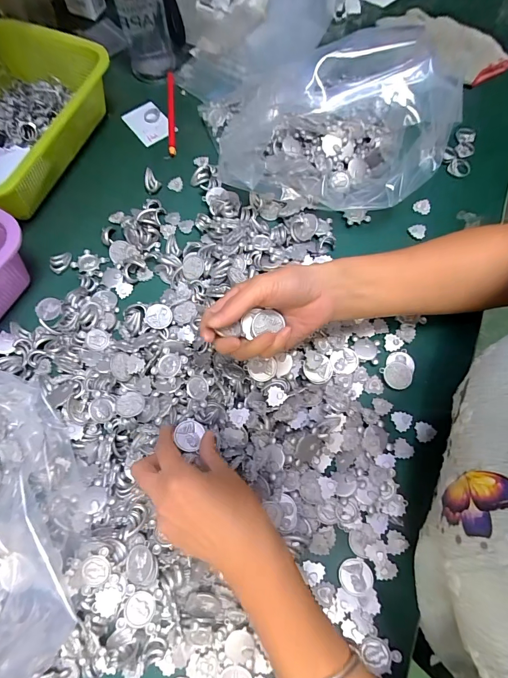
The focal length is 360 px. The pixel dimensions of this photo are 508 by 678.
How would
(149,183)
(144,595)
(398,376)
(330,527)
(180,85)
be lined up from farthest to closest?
1. (180,85)
2. (149,183)
3. (398,376)
4. (330,527)
5. (144,595)

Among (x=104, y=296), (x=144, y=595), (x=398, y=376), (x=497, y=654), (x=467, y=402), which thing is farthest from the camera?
(x=104, y=296)

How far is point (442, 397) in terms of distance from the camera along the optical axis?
36.8cm

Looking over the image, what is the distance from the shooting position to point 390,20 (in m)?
0.61

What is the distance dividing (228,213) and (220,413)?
0.828 feet

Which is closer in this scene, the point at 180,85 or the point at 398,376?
the point at 398,376

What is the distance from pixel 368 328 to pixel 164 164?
14.01 inches

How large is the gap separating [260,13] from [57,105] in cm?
34.3

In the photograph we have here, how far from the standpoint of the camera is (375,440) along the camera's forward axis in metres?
0.34

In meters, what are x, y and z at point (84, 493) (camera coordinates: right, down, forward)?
(-0.158, 0.145, 0.312)

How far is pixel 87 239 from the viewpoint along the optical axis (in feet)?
1.51

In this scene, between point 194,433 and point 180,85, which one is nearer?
point 194,433

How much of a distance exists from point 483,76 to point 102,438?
0.70 metres

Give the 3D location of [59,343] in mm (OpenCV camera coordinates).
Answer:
(-220, 8, 396)

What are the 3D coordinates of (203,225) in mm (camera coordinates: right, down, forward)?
(-63, -136, 454)

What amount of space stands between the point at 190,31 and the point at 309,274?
51.2 centimetres

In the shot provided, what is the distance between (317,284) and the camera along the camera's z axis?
12.16 inches

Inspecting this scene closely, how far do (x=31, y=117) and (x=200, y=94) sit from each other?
0.784 feet

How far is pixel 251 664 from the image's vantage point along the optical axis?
27.2 cm

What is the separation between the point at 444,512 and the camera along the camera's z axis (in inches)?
8.44

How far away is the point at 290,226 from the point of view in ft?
1.45

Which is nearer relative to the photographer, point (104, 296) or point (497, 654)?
point (497, 654)

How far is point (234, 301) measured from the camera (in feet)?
0.95
